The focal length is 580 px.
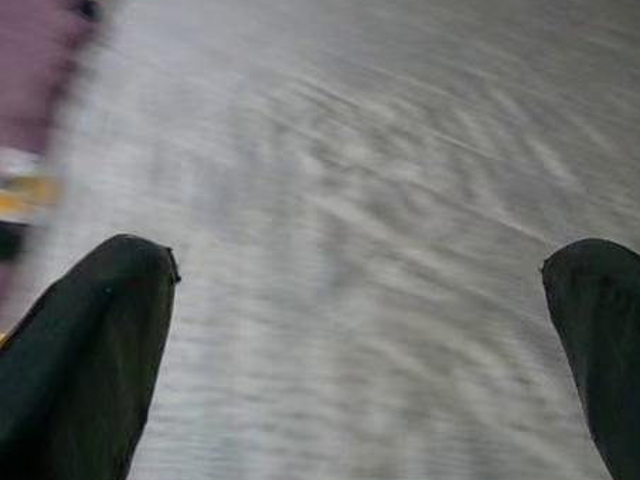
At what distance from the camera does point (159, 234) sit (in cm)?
46.6

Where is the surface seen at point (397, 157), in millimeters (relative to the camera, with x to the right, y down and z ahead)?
(78, -83, 584)

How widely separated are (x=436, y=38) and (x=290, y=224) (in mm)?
493

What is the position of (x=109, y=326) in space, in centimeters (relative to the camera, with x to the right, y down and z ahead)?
(-2.7, 1.1, 7.4)

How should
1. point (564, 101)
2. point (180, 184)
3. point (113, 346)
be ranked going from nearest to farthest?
1. point (113, 346)
2. point (180, 184)
3. point (564, 101)

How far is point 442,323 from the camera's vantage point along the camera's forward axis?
41.4 centimetres

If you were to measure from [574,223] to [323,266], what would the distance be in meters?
0.239

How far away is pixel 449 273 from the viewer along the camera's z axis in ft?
1.493

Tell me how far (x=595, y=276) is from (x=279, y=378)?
0.300 metres

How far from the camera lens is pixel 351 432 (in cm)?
34.3

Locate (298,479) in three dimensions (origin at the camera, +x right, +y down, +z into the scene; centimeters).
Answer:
(-1.2, 13.0, 32.0)

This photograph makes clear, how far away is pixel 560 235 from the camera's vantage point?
50.3 centimetres

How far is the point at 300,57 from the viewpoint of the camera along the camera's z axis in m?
0.755

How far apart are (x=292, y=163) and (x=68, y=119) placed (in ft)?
0.785

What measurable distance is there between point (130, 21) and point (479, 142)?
51.5 centimetres

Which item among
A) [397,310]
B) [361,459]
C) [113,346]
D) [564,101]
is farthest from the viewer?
[564,101]

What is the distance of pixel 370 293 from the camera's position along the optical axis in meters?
0.432

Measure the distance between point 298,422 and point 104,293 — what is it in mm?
289

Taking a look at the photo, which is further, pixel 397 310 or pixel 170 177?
pixel 170 177

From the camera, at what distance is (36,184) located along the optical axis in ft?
1.581

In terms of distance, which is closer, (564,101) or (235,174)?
(235,174)

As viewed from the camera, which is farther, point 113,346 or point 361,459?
point 361,459

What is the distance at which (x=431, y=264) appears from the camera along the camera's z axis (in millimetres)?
462
